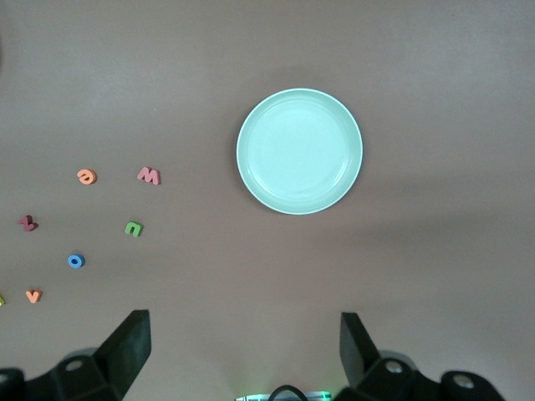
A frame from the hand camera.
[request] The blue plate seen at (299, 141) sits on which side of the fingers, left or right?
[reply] Right
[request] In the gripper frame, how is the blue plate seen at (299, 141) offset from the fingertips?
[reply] Right: 63mm; up: 115mm; forward: 379mm
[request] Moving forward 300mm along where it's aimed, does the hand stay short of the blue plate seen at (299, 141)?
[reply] Yep
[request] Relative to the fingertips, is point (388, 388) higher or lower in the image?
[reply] Lower
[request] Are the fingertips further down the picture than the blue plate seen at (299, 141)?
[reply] Yep
